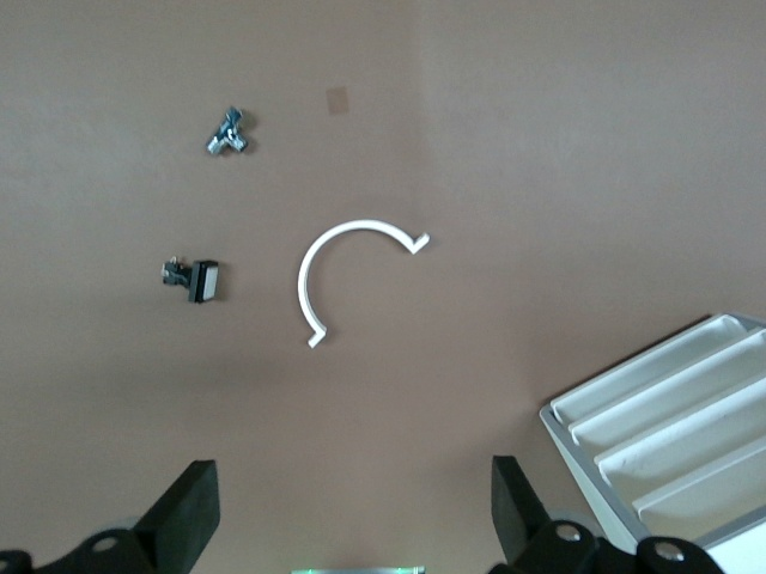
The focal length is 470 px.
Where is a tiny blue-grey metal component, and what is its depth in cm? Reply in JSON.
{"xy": [228, 136], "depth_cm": 53.0}
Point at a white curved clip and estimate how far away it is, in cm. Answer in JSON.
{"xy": [413, 245], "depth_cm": 55.8}
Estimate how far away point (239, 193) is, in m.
0.56
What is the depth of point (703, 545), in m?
0.35
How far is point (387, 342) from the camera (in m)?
0.60
